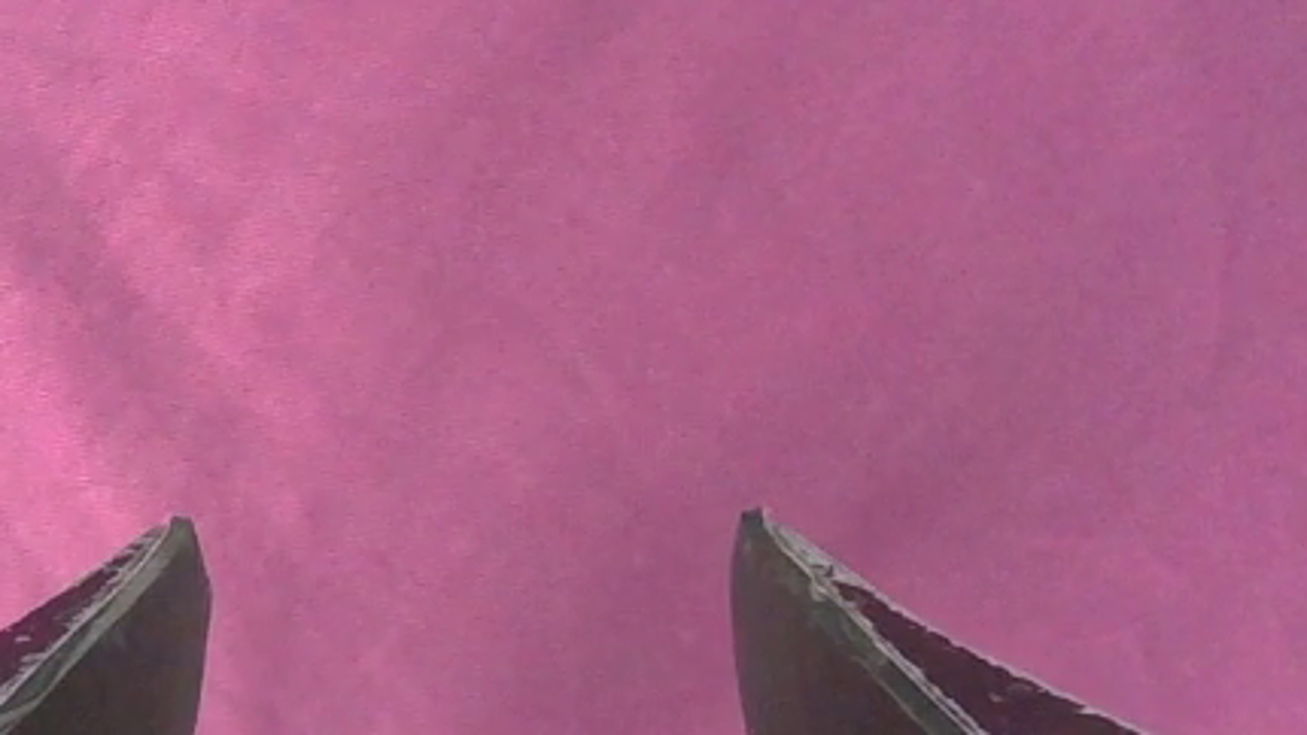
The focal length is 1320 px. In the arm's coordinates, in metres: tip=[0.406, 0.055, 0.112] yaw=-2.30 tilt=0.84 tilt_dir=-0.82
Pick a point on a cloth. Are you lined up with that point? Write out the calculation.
Cloth: pixel (445, 126)
Where the gripper would land if lowered vertically: (418, 465)
Gap right in the image ≈ 0.004 m
Gap up in the image ≈ 0.063 m
Image right, in the arm's axes = (cos(yaw), sin(yaw)) = (cos(-2.30), sin(-2.30)) = (-0.666, -0.746)
Image up, in the arm's axes = (-sin(yaw), cos(yaw)) = (0.746, -0.666)
Move = gap right · image right + gap up · image up = 0.004 · (-0.666, -0.746) + 0.063 · (0.746, -0.666) = (0.044, -0.045) m
New position = tip + move = (0.406, 0.055) + (0.044, -0.045) = (0.450, 0.010) m
Distance to move = √(0.044² + (-0.045)²) = 0.063 m
Lined up (within 0.02 m)? 0.063 ≥ 0.02, so no
